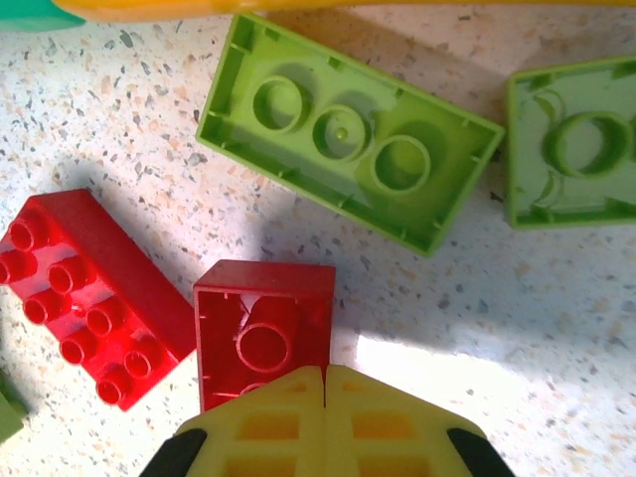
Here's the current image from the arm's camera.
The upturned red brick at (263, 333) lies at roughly 3.9 in from the camera.
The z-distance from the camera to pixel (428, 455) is 2.2 in.
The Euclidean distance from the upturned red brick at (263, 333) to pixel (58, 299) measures 2.7 in.
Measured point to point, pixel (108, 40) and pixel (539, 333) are 5.6 in apart.
